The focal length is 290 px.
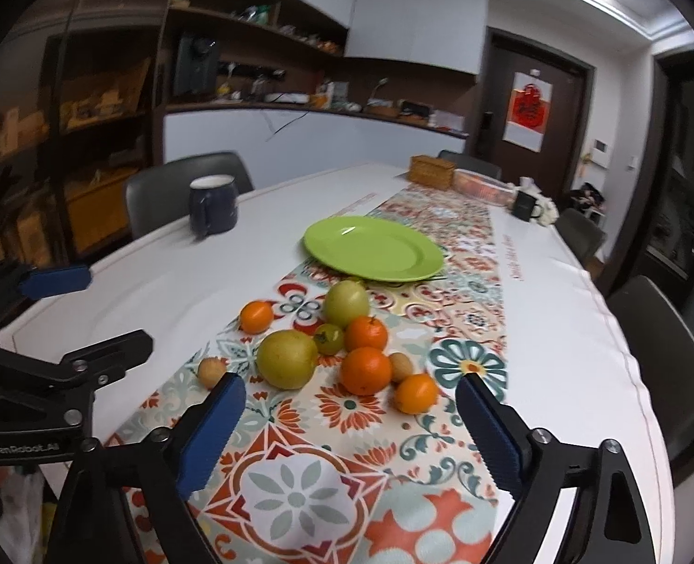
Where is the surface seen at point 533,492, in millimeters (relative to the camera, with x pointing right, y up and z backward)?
(44, -49, -43)

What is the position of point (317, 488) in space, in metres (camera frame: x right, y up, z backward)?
(-0.020, -0.136, -0.154)

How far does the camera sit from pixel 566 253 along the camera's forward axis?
0.67 m

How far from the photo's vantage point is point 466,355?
0.28 meters

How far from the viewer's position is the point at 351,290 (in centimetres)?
28.2

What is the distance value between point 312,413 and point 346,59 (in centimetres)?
252.7

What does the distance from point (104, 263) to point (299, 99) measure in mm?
1409

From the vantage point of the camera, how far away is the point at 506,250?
57.1 centimetres

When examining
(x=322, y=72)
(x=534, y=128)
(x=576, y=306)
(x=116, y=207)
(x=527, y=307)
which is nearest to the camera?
(x=527, y=307)

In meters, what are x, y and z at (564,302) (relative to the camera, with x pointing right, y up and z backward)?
(0.395, -0.034, -0.414)

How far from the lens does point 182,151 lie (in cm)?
87.8

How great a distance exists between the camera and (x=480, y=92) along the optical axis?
170.6 cm

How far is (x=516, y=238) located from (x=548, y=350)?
0.46 m

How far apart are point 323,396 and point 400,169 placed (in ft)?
3.92

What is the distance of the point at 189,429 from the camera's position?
0.07m

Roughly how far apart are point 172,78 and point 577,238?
1835mm

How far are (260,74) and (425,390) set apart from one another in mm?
1979

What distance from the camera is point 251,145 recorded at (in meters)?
1.20

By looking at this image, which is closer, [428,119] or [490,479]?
[490,479]

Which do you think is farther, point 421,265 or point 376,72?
point 376,72

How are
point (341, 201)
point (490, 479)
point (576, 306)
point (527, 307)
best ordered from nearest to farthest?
point (490, 479), point (527, 307), point (576, 306), point (341, 201)

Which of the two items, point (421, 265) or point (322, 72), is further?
point (322, 72)

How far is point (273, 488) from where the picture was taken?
149mm
